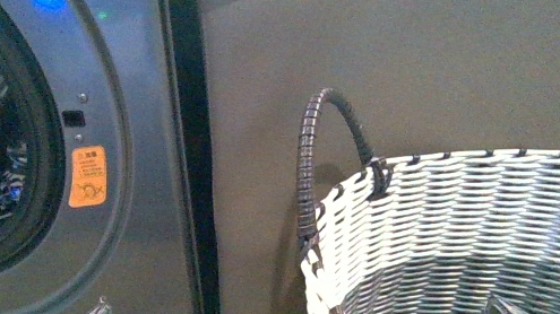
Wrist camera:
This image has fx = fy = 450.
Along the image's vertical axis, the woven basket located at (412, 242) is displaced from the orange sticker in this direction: down.
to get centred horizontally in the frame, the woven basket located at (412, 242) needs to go left.
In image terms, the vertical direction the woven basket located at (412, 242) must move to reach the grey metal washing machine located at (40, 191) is up.
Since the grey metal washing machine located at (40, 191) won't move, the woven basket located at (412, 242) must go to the left in the image to meet it.
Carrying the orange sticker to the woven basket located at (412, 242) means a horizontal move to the right in the frame.
